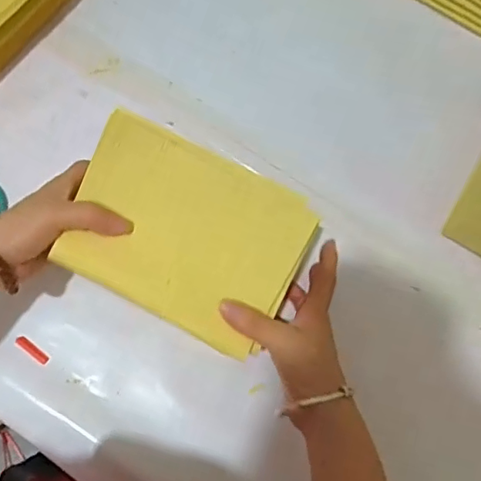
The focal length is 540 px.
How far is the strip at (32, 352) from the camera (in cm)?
46.2
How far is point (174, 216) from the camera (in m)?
0.393
